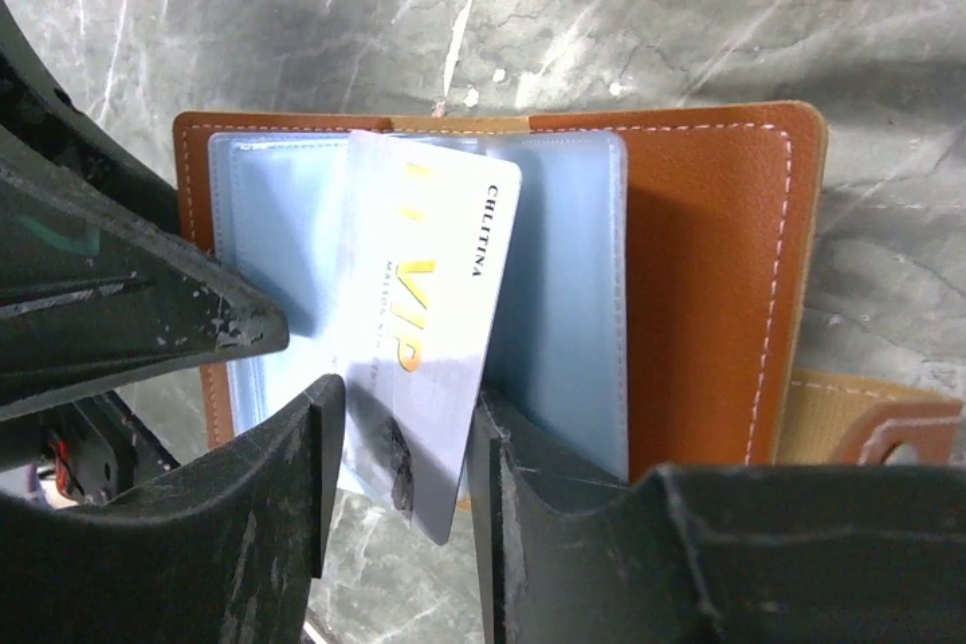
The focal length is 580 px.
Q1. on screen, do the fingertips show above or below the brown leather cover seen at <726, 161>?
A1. below

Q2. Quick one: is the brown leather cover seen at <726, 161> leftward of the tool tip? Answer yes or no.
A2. no

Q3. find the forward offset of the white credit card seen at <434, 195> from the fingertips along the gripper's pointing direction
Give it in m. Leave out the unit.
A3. 0.014

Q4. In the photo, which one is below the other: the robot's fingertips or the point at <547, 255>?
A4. the robot's fingertips

